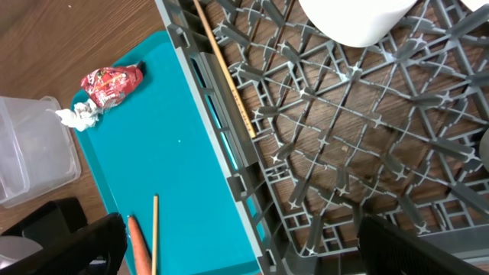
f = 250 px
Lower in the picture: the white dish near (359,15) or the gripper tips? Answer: the gripper tips
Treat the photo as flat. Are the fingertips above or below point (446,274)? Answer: above
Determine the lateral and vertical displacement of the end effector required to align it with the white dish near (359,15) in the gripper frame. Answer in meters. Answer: right: 0.102, up: 0.078
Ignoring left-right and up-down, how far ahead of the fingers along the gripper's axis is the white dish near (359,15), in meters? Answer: 0.170
